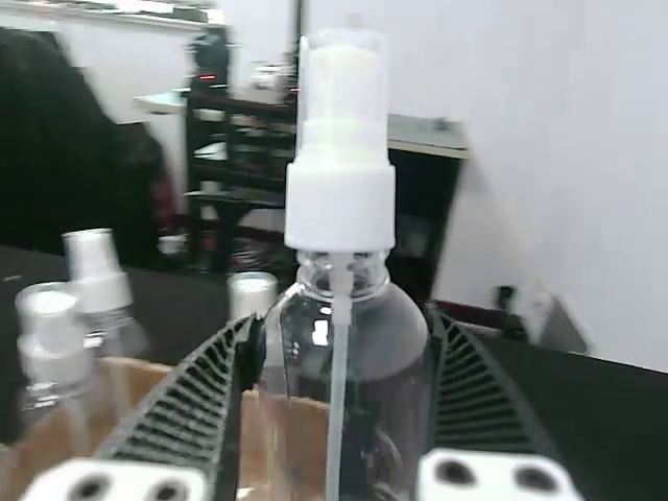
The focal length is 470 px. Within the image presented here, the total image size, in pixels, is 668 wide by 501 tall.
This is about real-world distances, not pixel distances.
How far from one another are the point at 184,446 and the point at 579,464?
1.117 ft

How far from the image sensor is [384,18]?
5.045 feet

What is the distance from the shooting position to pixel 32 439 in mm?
248

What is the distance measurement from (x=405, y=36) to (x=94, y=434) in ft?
5.039

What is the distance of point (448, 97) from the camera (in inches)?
61.34

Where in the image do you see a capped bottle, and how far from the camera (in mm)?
(339,346), 108 mm

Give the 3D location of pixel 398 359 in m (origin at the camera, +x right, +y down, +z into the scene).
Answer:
(0.013, 0.026, 0.111)

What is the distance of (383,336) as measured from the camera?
0.110 metres

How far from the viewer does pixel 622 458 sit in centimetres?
34.6

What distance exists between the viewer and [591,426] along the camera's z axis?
0.373m

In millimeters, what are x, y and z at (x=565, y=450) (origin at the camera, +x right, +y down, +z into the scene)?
(164, 146, 347)

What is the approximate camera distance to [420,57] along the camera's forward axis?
5.050ft

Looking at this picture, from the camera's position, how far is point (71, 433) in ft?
0.866

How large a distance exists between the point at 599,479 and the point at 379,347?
307 millimetres

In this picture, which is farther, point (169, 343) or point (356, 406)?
point (169, 343)

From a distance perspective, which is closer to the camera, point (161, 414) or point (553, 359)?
point (161, 414)

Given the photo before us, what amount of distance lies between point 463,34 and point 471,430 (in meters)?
1.602

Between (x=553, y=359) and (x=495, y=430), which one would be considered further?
(x=553, y=359)
